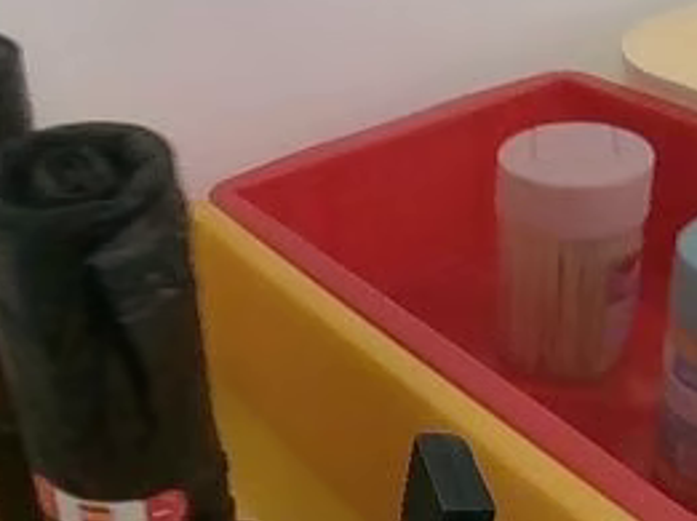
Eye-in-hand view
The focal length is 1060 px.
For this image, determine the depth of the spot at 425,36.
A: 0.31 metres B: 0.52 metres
B
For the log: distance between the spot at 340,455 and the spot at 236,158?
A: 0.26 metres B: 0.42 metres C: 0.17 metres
C
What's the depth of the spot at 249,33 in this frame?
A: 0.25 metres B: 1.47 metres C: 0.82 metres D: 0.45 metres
D
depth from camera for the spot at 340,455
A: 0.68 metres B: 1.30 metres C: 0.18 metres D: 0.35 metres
D
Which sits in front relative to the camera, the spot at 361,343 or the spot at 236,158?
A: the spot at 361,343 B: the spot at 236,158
A
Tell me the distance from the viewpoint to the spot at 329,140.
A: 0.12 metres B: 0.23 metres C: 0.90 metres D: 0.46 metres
D
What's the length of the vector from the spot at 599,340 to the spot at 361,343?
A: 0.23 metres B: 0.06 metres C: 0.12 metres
C
